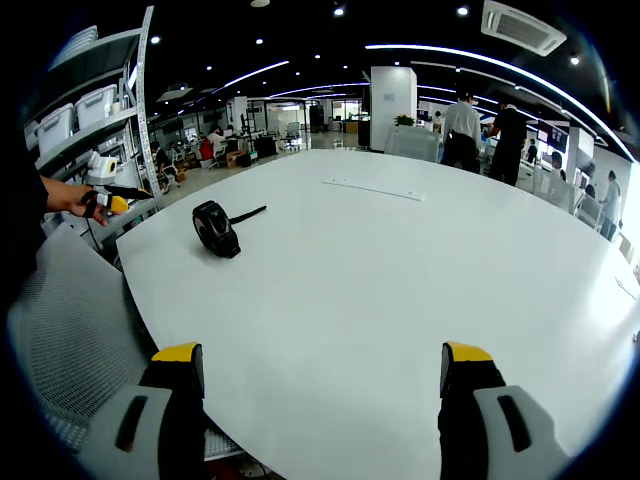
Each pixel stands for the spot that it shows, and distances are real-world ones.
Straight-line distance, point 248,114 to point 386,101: 385 centimetres.
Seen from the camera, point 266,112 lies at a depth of 508 centimetres.
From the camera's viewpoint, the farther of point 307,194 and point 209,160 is point 209,160.
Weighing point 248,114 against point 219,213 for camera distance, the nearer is point 219,213.
